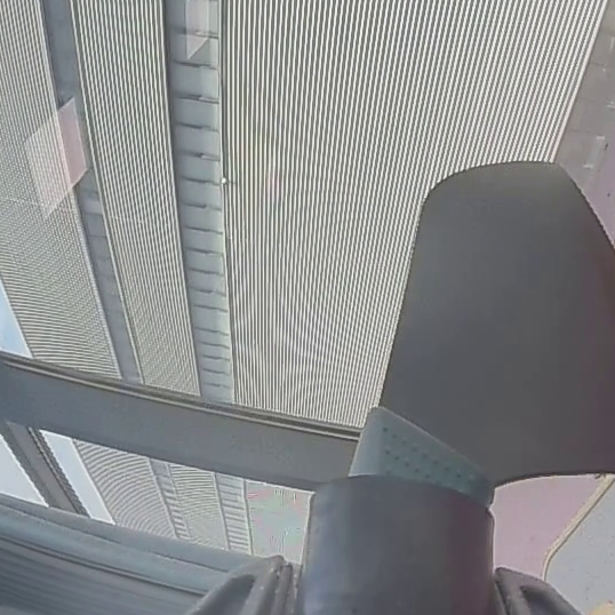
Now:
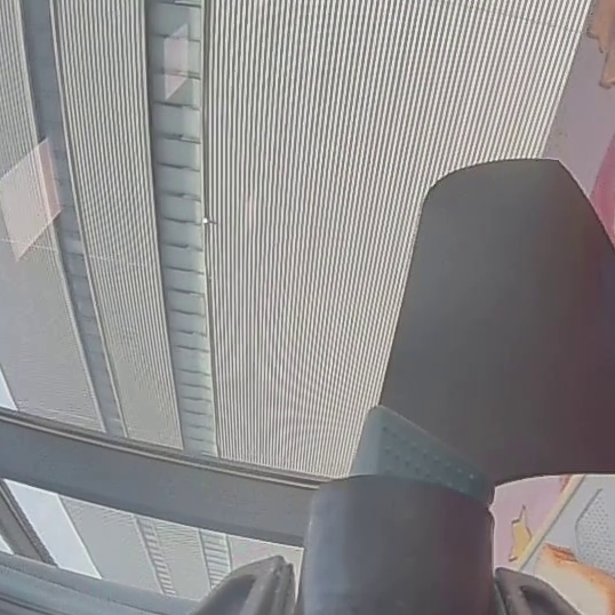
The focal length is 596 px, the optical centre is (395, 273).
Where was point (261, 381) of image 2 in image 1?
[283, 334]
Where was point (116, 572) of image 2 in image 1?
[147, 522]
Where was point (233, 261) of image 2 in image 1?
[258, 215]
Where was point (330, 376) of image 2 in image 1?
[352, 327]
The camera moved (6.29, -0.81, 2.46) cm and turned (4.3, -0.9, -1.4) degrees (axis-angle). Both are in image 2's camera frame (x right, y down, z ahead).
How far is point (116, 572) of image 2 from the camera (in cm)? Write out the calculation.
Match in image 1: (147, 522)
Lens distortion: too large to triangulate
Estimated depth ≈ 206.6 cm
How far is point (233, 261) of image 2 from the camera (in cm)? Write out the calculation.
Match in image 1: (258, 215)
Lens distortion: small
Without the rotation = (258, 215) rotated by (-4.3, 0.9, 1.4) degrees = (269, 257)
Parallax in x = 269 − 233 = 36 px
Pixels from centre = 269 − 395 = -126 px
Depth = (focal length × move right − pixels from centre × move ahead) / parallax = (596 × 6.29 − (-126) × 2.46) / 36 = (3748.84 − (-309.96)) / 36 = 4058.8 / 36 = 112.7 cm
